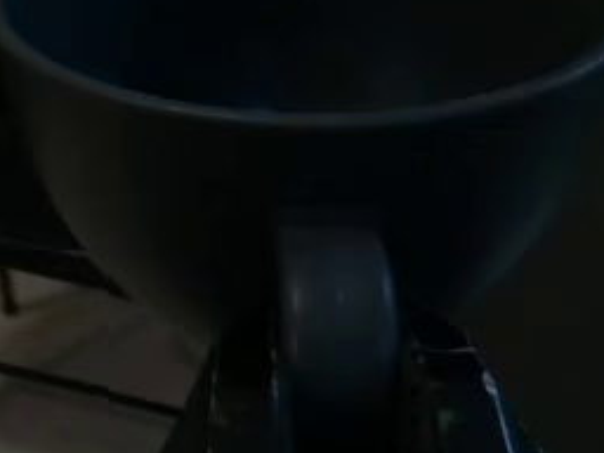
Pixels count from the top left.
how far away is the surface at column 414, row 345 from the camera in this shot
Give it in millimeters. About 88 millimeters.
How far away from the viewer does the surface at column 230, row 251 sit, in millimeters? About 104 millimeters.
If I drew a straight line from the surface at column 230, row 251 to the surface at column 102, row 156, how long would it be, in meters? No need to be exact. About 0.02 meters.
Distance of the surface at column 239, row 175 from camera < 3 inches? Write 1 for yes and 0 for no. 0
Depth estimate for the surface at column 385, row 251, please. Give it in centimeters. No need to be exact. About 10 centimeters.
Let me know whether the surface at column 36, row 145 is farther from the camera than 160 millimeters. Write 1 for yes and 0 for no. 0
